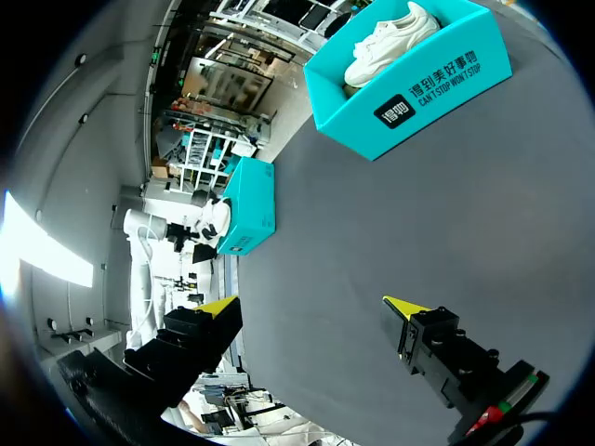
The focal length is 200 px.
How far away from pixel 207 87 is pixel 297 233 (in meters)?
5.63

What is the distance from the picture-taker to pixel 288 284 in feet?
1.85

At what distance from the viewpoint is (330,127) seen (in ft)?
0.91

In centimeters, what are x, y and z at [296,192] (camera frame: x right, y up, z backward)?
(-4.9, 11.2, -59.5)

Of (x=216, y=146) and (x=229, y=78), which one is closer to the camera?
(x=216, y=146)

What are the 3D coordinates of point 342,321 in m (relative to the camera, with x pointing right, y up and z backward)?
(0.064, -0.195, -0.374)

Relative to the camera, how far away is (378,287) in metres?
0.32

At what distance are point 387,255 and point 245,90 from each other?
5.72 meters

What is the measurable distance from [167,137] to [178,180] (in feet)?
6.66

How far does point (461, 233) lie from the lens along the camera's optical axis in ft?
0.71

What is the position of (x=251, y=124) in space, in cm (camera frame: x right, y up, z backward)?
(-110.2, 191.0, -307.0)

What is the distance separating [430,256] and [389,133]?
0.705 ft

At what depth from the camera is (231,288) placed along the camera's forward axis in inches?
44.37

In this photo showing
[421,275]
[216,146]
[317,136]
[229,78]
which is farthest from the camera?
[229,78]

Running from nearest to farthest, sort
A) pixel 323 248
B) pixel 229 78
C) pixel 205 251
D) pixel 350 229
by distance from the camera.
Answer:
pixel 350 229
pixel 323 248
pixel 205 251
pixel 229 78

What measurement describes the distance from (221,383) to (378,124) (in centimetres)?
257.0

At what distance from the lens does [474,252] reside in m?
0.20

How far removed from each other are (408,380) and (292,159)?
693mm

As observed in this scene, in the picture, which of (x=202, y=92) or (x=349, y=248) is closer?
(x=349, y=248)

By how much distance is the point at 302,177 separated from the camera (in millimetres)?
575

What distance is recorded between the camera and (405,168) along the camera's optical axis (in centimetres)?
30.2

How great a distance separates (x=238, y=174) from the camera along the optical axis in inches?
30.98

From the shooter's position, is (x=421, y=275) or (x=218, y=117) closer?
(x=421, y=275)
